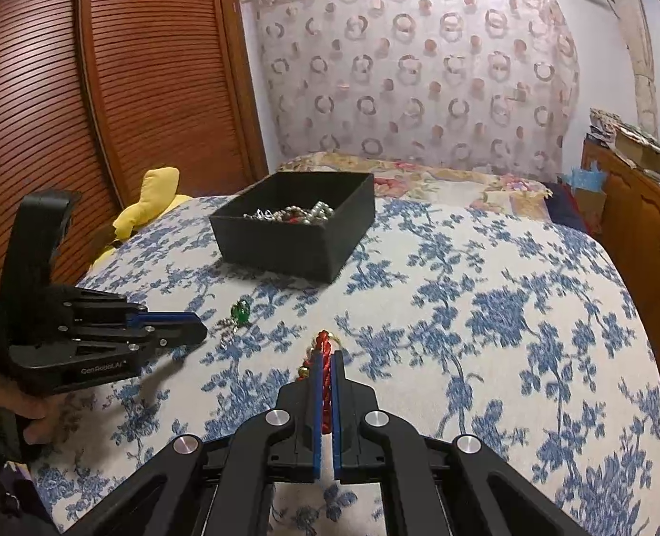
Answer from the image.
[request] Taking the spot at pixel <356, 505> as the closer one, how much farther is the spot at pixel <258, 237> in centimeters?
[reply] 14.5
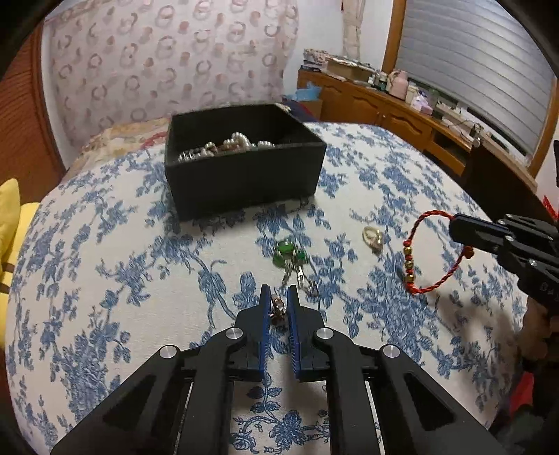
[request] Taking the spot at pixel <346, 349> as the closer one, how much farther is the spot at pixel <402, 253> in centimeters?
[reply] 10.0
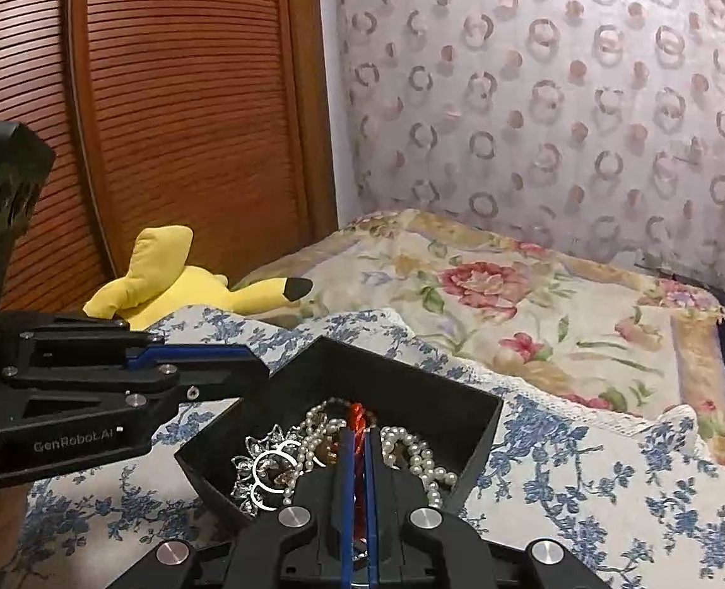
[request] Taking the spot at pixel <621, 177> as the closer one, how much farther is the spot at pixel <433, 146> in centimeters?
[reply] 45.7
